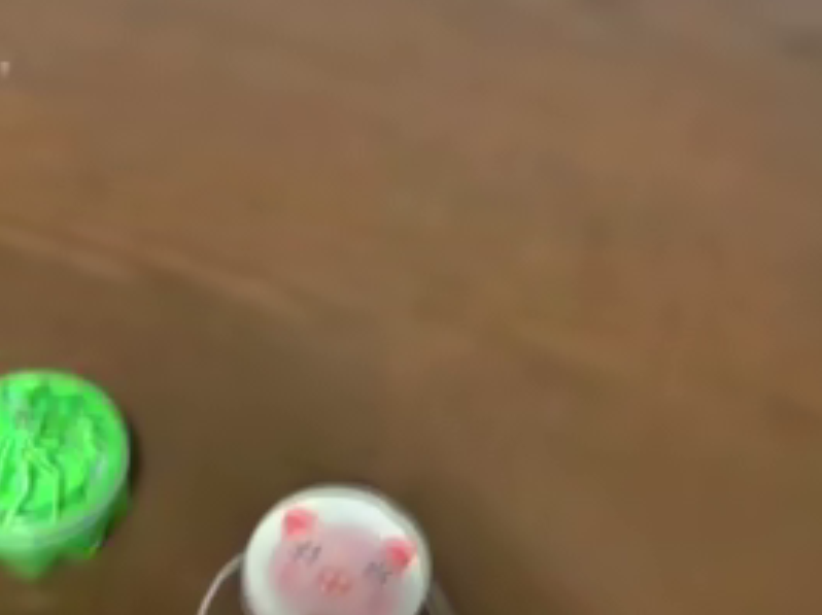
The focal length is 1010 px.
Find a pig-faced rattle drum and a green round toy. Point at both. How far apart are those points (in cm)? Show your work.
Pig-faced rattle drum: at (335, 570), depth ~ 26.9 cm
Green round toy: at (26, 446), depth ~ 26.2 cm
Difference in the image plane ~ 8.7 cm
Depth difference = 26.9 - 26.2 = 0.7 cm
Straight-line distance = sqrt(difference in the image plane**2 + depth difference**2) = sqrt(8.7**2 + 0.7**2) = 8.7 cm
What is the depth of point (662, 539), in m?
0.305
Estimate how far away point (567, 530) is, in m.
0.302
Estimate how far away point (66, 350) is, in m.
0.316
